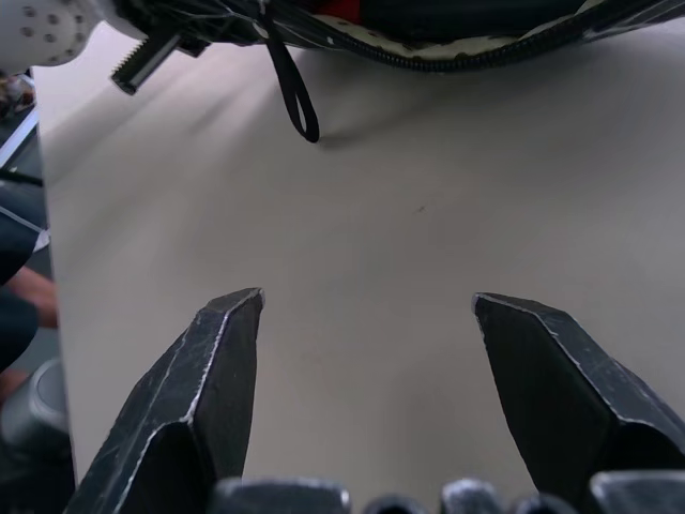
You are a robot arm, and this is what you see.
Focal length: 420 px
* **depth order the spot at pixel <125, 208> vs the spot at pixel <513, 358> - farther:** The spot at pixel <125, 208>.
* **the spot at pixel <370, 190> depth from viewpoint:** 16.8cm.
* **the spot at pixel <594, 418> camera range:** 6.0cm.
